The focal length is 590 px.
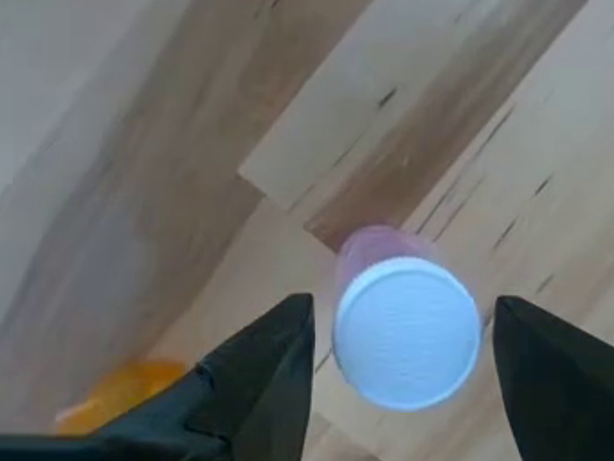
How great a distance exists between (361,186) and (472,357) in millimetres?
66

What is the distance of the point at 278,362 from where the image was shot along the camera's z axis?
77 mm

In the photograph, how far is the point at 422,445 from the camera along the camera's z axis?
0.544ft

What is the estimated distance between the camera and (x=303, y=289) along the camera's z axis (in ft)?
0.523

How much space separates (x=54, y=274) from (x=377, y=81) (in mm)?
99

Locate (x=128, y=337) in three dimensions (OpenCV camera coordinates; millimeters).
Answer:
(-48, 29, 163)

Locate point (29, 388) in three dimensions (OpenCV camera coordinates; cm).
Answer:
(-7.5, 4.3, 16.6)

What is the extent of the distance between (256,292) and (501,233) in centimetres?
6.8

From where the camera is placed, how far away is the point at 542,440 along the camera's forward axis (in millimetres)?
83

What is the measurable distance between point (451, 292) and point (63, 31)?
0.117 meters

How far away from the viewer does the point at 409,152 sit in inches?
6.01

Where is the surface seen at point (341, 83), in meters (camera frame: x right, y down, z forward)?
(0.009, -0.038, 0.150)

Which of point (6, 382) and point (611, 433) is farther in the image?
point (6, 382)

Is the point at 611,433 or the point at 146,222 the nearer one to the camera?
the point at 611,433

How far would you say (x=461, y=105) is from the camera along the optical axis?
0.150 m

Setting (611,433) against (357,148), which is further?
(357,148)

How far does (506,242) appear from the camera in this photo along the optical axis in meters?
0.156

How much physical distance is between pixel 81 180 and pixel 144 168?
0.017 m

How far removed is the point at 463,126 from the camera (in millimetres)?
151

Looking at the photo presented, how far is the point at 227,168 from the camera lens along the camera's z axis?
15.5 centimetres
